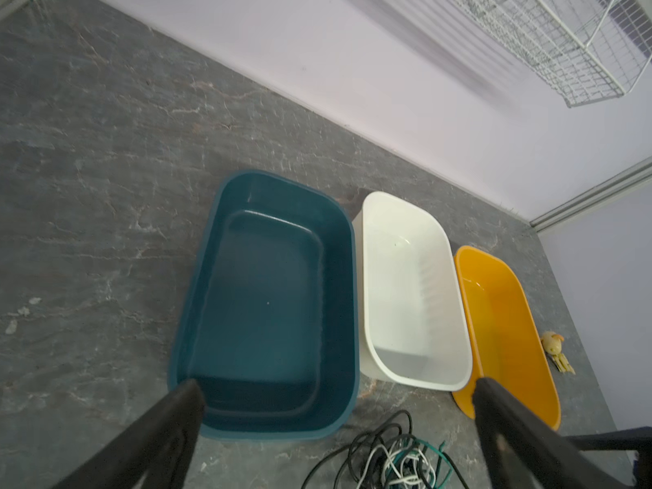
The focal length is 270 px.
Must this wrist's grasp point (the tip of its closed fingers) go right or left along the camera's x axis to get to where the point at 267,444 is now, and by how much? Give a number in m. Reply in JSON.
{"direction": "left", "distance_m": 0.057}

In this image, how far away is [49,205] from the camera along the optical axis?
0.882 ft

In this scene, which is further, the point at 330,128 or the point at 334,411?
the point at 330,128

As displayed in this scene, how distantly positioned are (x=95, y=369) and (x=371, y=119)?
0.563m

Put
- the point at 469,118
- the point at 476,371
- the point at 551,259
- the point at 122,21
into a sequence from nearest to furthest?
the point at 476,371 → the point at 122,21 → the point at 469,118 → the point at 551,259

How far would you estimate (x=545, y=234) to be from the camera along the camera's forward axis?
2.595 feet

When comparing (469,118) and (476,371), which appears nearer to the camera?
(476,371)

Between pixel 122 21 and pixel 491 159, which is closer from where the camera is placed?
pixel 122 21

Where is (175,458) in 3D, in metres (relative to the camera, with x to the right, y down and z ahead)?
(-0.045, 0.060, 0.084)

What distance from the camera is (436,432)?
1.160ft

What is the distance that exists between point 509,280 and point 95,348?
584mm

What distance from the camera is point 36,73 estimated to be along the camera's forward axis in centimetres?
31.7

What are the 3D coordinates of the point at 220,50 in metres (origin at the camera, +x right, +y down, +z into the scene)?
(-0.182, -0.315, 0.478)

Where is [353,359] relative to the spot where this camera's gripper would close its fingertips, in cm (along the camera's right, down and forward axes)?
(2.6, 5.6, 17.9)

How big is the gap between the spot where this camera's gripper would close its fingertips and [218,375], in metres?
0.213

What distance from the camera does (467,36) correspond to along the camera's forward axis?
1.489 ft

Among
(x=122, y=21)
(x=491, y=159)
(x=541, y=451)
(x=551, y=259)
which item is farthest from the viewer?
(x=551, y=259)

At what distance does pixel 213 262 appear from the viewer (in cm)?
31.0

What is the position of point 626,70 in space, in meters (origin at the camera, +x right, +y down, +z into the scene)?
(0.545, -0.296, 0.482)

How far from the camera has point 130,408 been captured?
0.766 ft

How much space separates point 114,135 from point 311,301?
29.7cm

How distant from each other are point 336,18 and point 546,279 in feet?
2.394

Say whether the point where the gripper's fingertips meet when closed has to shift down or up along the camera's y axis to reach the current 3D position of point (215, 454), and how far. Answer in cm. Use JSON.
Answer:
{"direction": "down", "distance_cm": 12.2}

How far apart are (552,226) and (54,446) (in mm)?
1045

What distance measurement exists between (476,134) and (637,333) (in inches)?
20.57

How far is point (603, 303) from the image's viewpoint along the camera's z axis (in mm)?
633

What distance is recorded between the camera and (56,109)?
310 mm
